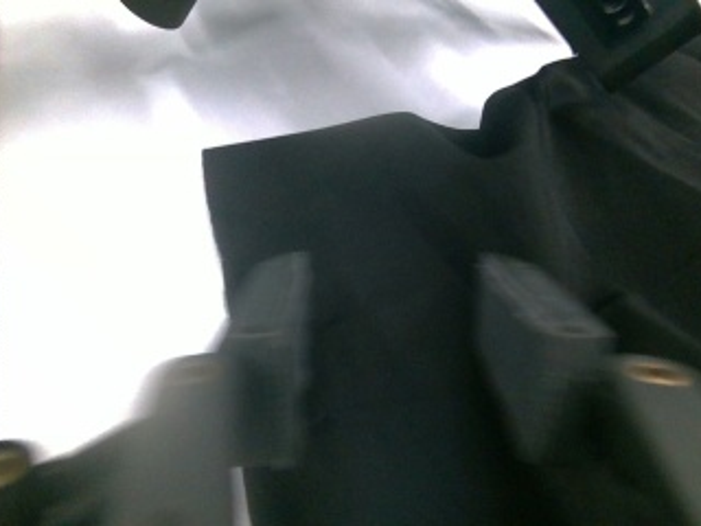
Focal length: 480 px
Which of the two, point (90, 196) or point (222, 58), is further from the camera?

Point (222, 58).

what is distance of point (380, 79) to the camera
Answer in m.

Approx. 0.167m.

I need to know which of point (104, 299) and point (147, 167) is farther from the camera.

Point (147, 167).

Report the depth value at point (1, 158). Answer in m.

Approx. 0.147m.

